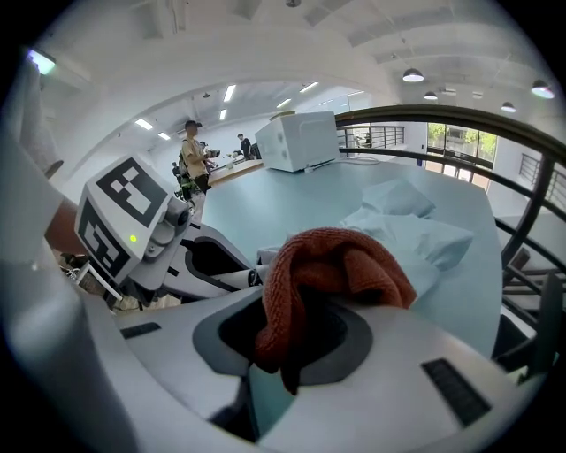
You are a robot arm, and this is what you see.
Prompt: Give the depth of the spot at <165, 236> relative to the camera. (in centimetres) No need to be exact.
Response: 10 cm

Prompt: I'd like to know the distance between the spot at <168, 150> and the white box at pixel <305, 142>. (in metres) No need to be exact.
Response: 6.47 m

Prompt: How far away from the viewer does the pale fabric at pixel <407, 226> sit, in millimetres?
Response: 94 mm

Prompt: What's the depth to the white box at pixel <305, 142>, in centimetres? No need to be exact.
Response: 54 cm

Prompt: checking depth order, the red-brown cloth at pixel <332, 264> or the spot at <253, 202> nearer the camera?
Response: the red-brown cloth at pixel <332, 264>

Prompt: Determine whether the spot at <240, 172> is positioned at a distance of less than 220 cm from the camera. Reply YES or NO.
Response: YES

